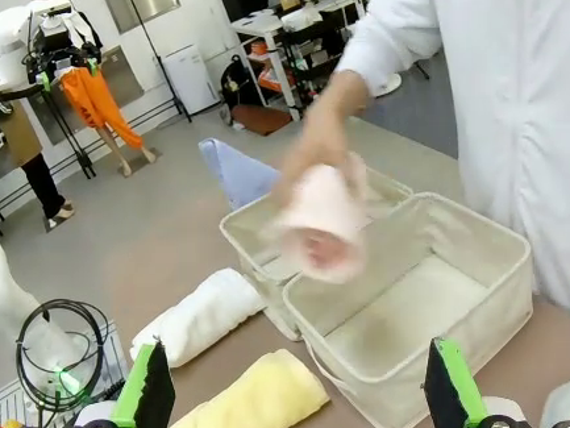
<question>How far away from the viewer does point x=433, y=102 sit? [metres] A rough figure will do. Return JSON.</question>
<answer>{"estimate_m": 3.07}</answer>
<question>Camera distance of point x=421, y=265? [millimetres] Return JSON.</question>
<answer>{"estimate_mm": 768}</answer>
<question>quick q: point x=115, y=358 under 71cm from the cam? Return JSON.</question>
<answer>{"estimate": false}</answer>
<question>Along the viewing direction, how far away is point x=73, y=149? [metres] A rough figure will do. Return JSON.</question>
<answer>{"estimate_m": 4.11}</answer>
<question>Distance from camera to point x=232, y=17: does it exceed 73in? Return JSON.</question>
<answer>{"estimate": true}</answer>
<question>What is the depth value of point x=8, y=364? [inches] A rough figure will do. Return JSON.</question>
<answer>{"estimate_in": 92}</answer>
